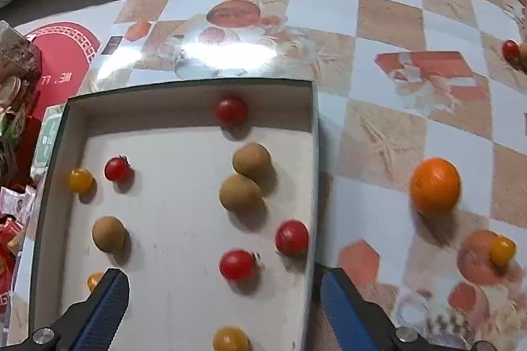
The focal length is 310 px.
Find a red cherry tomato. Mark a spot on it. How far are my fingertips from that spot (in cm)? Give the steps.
Where the fingertips would meet: pixel (226, 277), depth ≈ 12.9 cm
Red cherry tomato: pixel (291, 236), depth ≈ 18.5 cm
Ahead = object depth − fingertip depth = 18.5 − 12.9 = 5.6 cm
Right of the fingertips ≈ 4.0 cm
Down from the fingertips ≈ -1.0 cm
Straight-line distance = √(ahead² + right² + down²) = √(5.6² + 4.0² + (-1.0)²) = 7.0 cm
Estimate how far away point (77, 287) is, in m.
0.232
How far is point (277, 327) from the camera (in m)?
0.189
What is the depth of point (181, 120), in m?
0.242
